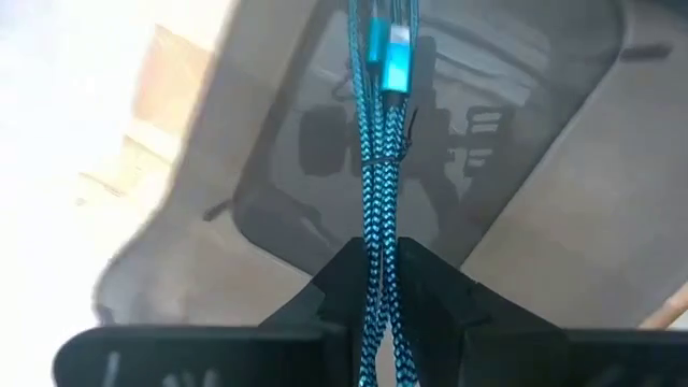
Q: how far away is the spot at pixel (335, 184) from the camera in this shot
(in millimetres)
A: Around 174 mm
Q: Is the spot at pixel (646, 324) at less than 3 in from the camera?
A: No
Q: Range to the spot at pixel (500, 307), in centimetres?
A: Around 6.1 cm
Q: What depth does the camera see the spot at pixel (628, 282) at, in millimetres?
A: Around 168 mm
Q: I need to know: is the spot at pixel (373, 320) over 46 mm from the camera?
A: Yes
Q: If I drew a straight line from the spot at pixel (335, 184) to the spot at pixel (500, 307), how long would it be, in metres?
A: Around 0.119 m
